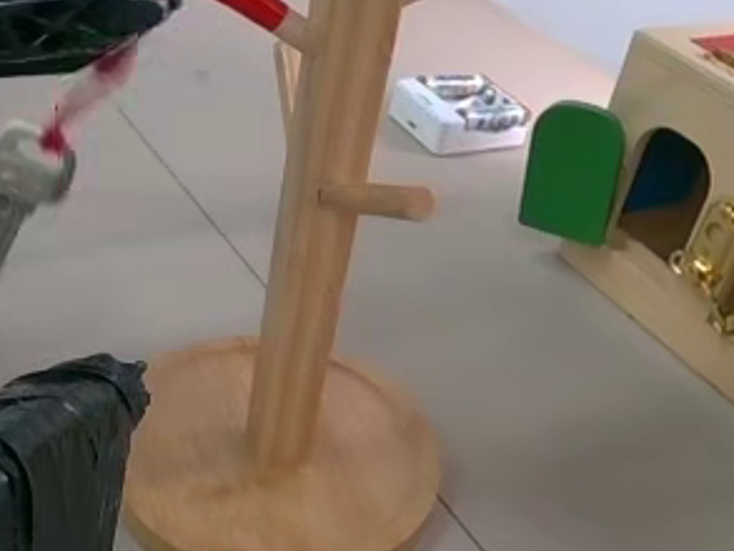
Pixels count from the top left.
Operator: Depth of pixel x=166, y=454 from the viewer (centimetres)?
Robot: 36.7
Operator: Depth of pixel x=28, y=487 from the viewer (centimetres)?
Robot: 7.2
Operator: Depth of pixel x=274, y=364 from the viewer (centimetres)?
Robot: 35.4
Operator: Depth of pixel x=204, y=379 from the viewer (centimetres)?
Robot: 40.4
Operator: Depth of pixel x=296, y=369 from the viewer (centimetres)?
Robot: 35.3
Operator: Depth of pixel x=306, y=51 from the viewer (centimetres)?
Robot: 28.9
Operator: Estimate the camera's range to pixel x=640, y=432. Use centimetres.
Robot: 44.7
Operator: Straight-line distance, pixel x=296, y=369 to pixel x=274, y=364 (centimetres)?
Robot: 0.8
